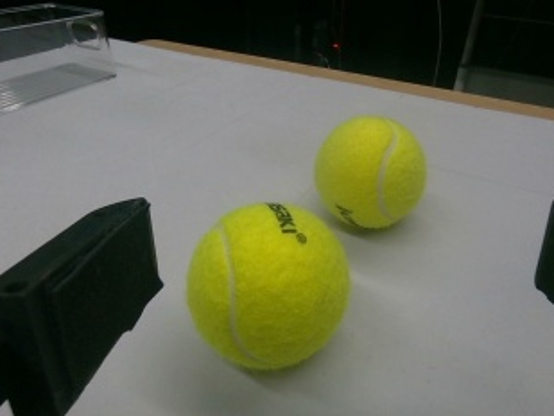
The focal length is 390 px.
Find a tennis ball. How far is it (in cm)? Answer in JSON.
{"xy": [268, 273], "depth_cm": 13.3}
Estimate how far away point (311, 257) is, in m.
0.139
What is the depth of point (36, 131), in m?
0.345
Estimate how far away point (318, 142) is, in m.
0.337
